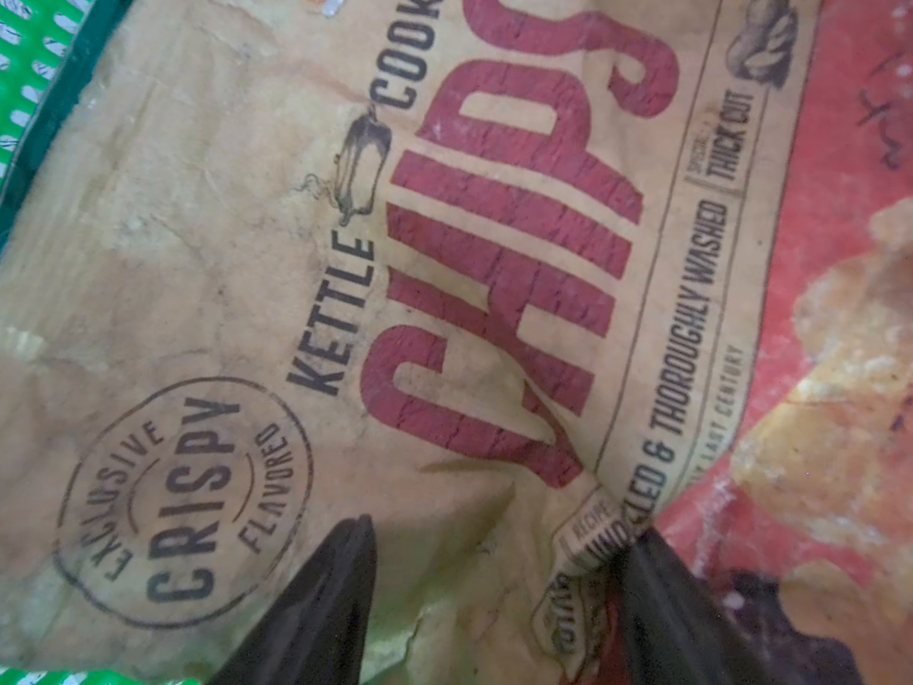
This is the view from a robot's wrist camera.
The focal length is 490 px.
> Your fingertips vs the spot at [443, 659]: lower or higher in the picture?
Higher.
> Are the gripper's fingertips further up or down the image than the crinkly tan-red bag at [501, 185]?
Down.
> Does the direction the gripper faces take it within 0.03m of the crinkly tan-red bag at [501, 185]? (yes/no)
No.
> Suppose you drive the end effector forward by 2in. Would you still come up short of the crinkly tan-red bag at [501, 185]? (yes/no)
No.
